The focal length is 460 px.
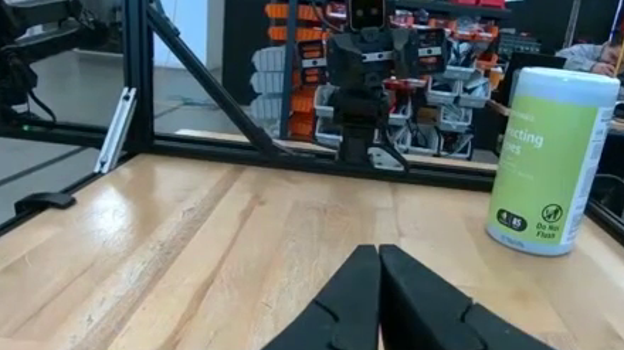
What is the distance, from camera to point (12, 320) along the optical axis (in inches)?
14.08

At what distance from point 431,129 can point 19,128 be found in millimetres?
1986

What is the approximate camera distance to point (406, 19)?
226.8 cm

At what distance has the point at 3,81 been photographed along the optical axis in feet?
2.539

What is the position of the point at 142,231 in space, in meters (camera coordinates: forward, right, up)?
(0.518, -0.189, -0.064)

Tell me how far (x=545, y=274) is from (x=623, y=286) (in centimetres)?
8.4

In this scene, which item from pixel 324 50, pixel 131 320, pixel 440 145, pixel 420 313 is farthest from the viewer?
pixel 440 145

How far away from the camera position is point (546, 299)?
0.450m

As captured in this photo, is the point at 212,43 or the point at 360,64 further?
the point at 212,43

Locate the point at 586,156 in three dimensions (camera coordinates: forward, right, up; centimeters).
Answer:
(49.8, 30.7, 2.1)

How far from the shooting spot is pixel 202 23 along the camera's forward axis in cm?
463.5

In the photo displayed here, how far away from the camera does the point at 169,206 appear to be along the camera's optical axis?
0.588m

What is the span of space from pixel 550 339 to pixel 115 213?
485 mm

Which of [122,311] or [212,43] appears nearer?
[122,311]

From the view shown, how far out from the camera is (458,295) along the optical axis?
0.076m

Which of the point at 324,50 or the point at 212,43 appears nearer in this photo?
the point at 324,50

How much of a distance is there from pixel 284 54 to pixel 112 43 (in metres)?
1.972

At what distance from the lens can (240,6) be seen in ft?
14.030

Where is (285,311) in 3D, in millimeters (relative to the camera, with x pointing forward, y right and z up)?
(399, -23, -119)

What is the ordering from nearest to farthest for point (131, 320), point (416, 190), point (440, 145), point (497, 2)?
point (131, 320), point (416, 190), point (497, 2), point (440, 145)

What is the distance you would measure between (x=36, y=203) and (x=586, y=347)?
0.599 metres

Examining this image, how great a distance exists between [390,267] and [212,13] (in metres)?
4.934

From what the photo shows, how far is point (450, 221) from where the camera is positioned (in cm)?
62.2
